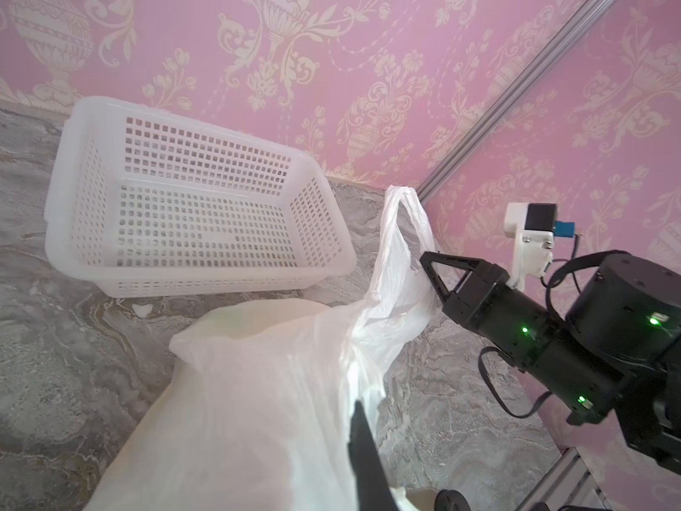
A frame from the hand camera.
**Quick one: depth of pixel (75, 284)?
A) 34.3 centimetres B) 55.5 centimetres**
A

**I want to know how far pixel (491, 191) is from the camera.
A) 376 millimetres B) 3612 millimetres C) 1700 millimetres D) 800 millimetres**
D

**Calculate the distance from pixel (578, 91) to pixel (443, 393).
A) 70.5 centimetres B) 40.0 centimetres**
A

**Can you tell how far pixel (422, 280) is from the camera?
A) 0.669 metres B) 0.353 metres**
B

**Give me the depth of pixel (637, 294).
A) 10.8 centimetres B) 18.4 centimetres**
B

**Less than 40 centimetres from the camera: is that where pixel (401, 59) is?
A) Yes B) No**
B

